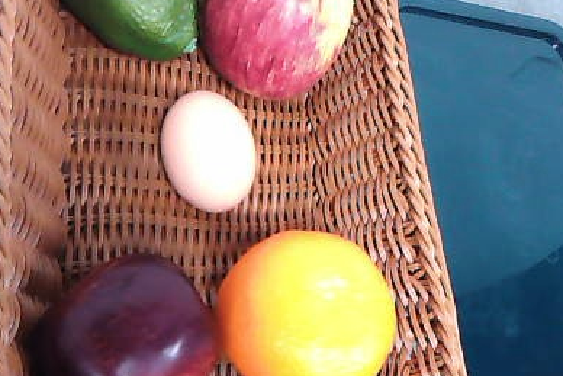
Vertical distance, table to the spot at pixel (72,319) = 6.4 cm
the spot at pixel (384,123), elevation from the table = 5.4 cm
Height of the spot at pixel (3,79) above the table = 6.5 cm
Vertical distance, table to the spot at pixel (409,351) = 4.9 cm
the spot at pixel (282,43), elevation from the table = 6.7 cm
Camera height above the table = 30.6 cm
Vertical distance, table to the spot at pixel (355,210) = 3.1 cm
